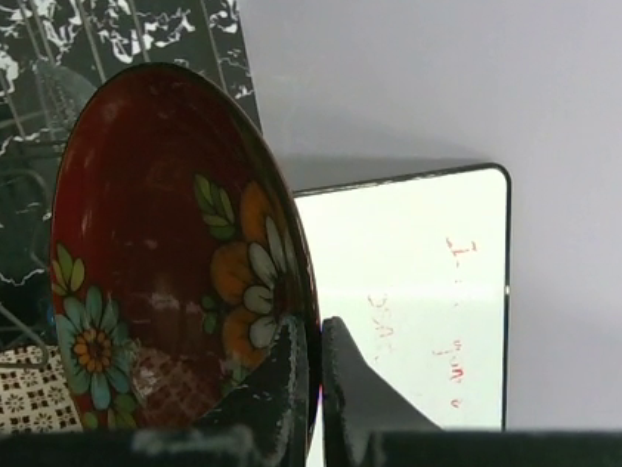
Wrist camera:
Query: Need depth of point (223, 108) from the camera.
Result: ~15.8 cm
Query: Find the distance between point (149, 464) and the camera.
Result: ~3.2 cm
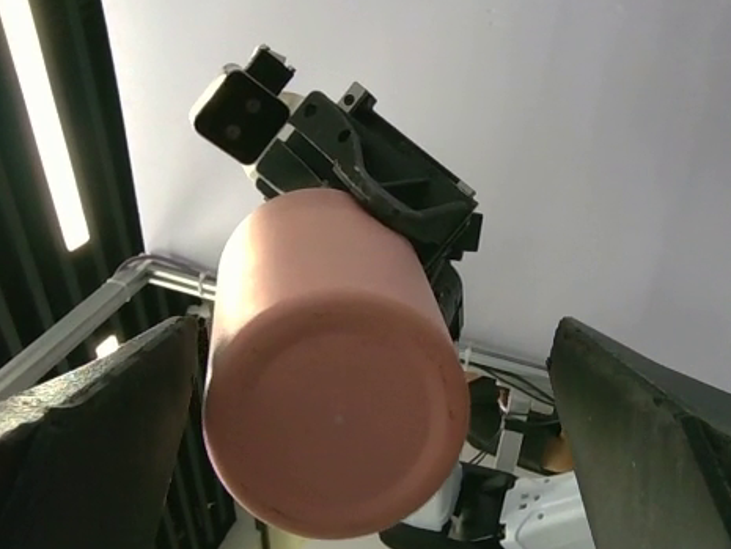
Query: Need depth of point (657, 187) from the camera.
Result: ~64.2 cm
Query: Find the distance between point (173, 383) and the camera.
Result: ~13.2 cm
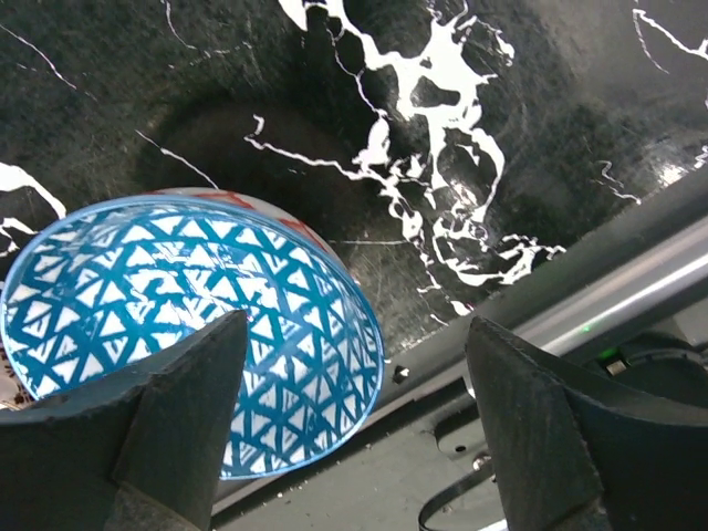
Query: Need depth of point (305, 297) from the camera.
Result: ~17.6 cm
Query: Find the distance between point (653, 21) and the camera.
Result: ~14.1 cm
